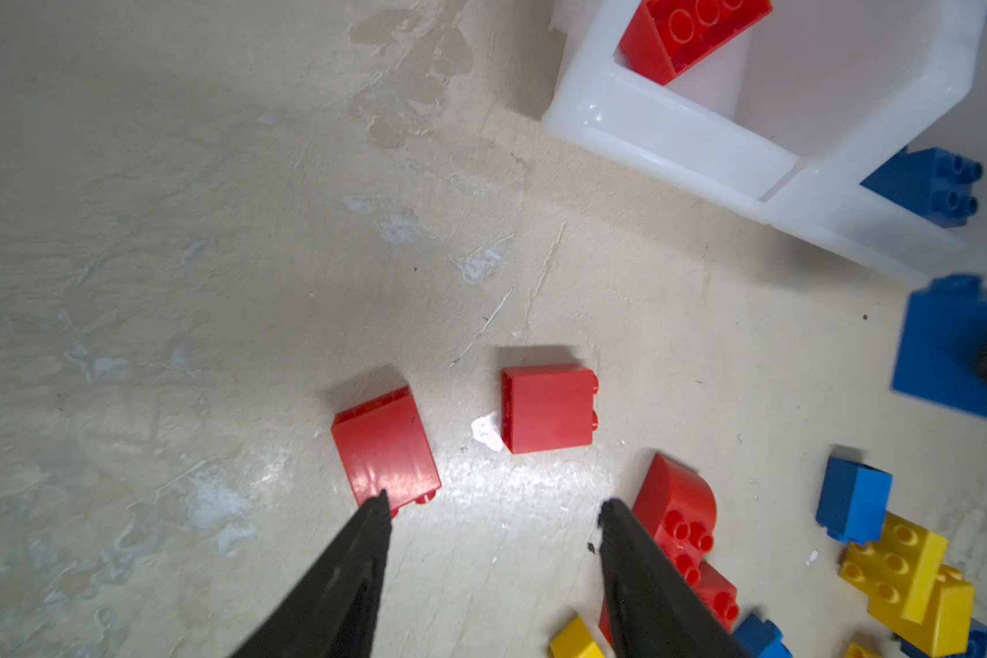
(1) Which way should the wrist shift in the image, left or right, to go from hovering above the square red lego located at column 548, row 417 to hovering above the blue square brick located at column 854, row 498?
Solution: right
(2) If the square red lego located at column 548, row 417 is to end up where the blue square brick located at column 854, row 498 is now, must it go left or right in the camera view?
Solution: right
